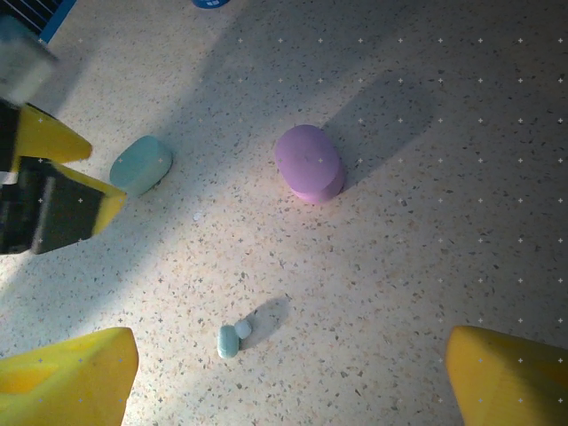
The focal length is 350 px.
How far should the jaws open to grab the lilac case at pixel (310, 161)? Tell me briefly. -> The lilac case at pixel (310, 161): about 41 millimeters.
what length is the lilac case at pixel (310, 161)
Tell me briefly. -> It's 60 millimeters long.
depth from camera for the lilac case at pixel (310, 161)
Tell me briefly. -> It's roughly 236 millimeters from the lens.
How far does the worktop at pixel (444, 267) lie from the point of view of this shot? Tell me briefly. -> 204 millimeters, roughly.
